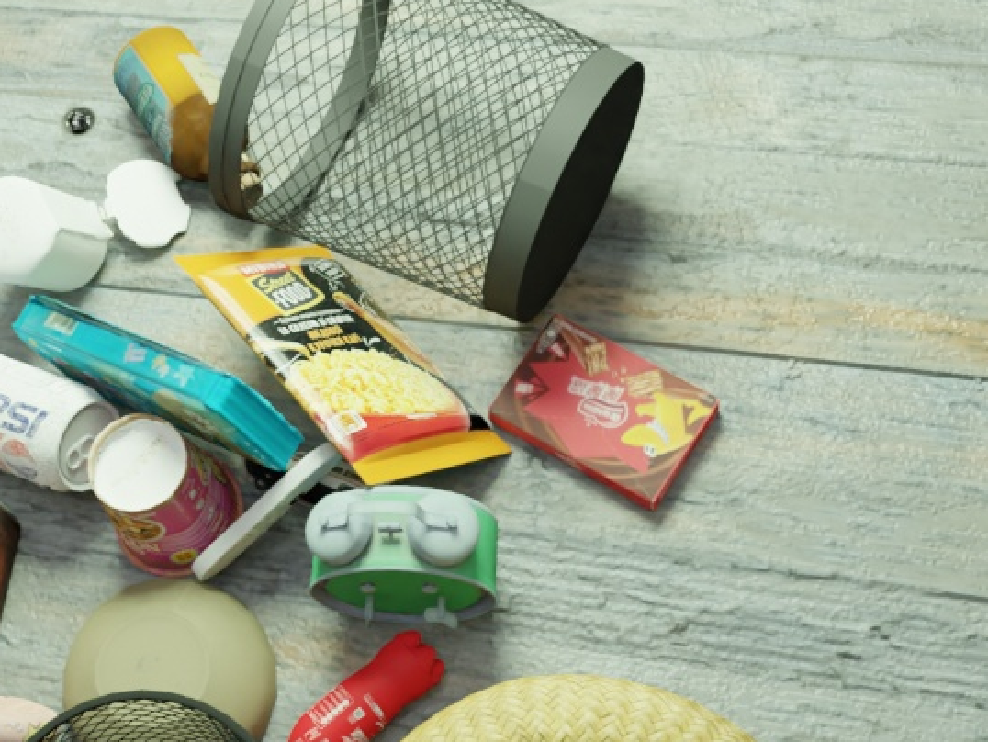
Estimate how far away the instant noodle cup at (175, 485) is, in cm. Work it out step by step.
Opposite edges: (93, 440), (212, 541)
True span ≈ 10.8 cm
Apparent span = sqrt((212 - 93)^2 + (541 - 440)^2) = 156 px
Focal length ≈ 1690 px
Depth = focal length * true span / apparent span = 1690 * 10.8 / 156 = 117.0 cm
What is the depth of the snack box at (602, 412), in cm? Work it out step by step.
Opposite edges: (519, 362), (688, 457)
True span ≈ 13.4 cm
Apparent span = sqrt((688 - 519)^2 + (457 - 362)^2) = 194 px
Depth = focal length * true span / apparent span = 1690 * 13.4 / 194 = 116.7 cm
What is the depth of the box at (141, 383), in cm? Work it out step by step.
Opposite edges: (16, 319), (300, 446)
True span ≈ 21.5 cm
Apparent span = sqrt((300 - 16)^2 + (446 - 319)^2) = 311 px
Depth = focal length * true span / apparent span = 1690 * 21.5 / 311 = 116.8 cm
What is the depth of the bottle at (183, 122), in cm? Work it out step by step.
Opposite edges: (141, 30), (252, 200)
True span ≈ 15.4 cm
Apparent span = sqrt((252 - 141)^2 + (200 - 30)^2) = 203 px
Depth = focal length * true span / apparent span = 1690 * 15.4 / 203 = 128.2 cm
